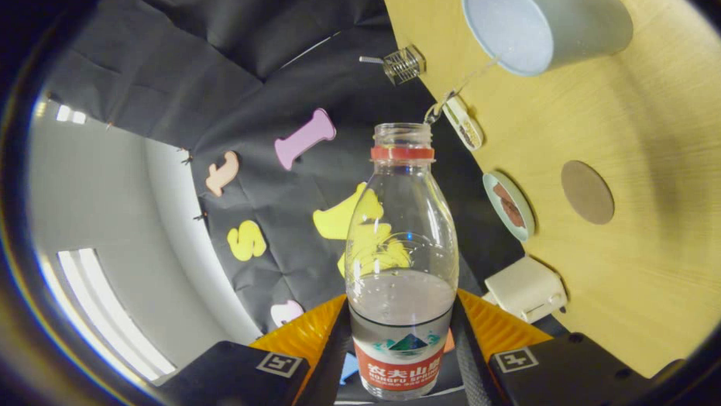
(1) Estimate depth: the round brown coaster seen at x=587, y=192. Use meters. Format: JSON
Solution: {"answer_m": 0.223}
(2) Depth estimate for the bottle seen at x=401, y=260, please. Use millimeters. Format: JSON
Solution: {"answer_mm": 104}
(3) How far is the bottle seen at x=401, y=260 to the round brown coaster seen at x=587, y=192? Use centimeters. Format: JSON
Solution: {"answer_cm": 29.2}
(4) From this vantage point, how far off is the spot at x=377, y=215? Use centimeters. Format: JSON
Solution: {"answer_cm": 10.9}
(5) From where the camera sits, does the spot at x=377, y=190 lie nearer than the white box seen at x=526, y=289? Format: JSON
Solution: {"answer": true}
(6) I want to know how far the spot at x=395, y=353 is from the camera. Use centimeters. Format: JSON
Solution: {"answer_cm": 10.5}
